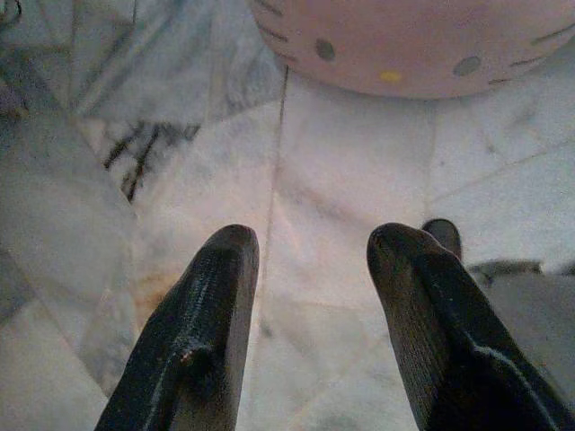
Query: Let me know the depth of the spot at pixel [317, 92].
Result: Around 62.6cm
Query: How far is the spot at pixel [296, 312] away from the spot at pixel [133, 131]?
Result: Around 45.7cm
Query: Give me the depth of the spot at pixel [474, 14].
Result: Around 38.4cm
Query: If I'm looking through this camera, how far away is the spot at pixel [166, 305]?
Result: Around 6.5cm
Query: How far is the spot at pixel [4, 134] from where the picture was taken?
Result: Around 82.8cm
